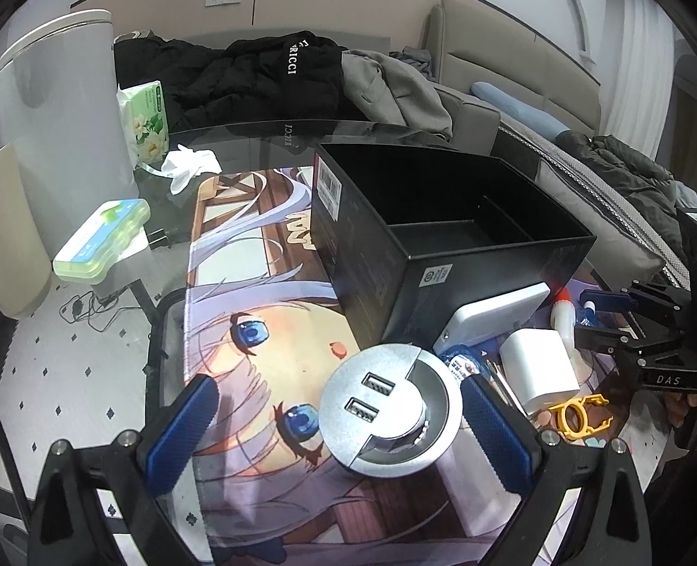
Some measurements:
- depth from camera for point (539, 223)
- around 7.8 inches
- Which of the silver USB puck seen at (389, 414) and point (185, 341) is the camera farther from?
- point (185, 341)
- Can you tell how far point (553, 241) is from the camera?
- around 4.9 inches
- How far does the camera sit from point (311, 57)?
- around 23.9 inches
